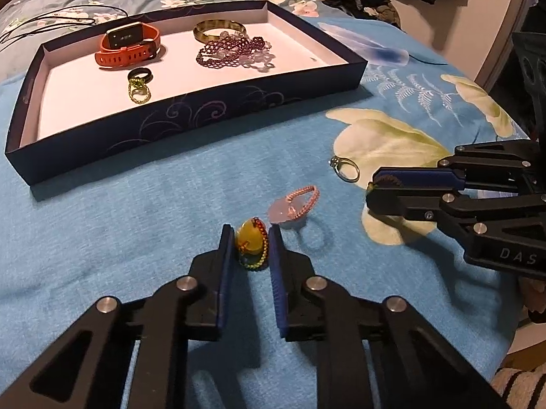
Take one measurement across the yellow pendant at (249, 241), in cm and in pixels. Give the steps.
Physical size ~ 1.7 cm
Endpoints: (249, 219), (249, 254)
Size in the image = 254 - 219 = 35 px
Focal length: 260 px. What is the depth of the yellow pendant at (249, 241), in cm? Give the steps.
Depth = focal length * physical size / size in the image = 260 * 1.7 / 35 = 12.6 cm
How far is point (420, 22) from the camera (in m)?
1.188
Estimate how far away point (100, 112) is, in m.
0.181
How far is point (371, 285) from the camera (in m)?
0.119
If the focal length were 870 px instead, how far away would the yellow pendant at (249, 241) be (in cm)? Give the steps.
Depth = focal length * physical size / size in the image = 870 * 1.7 / 35 = 42.3 cm
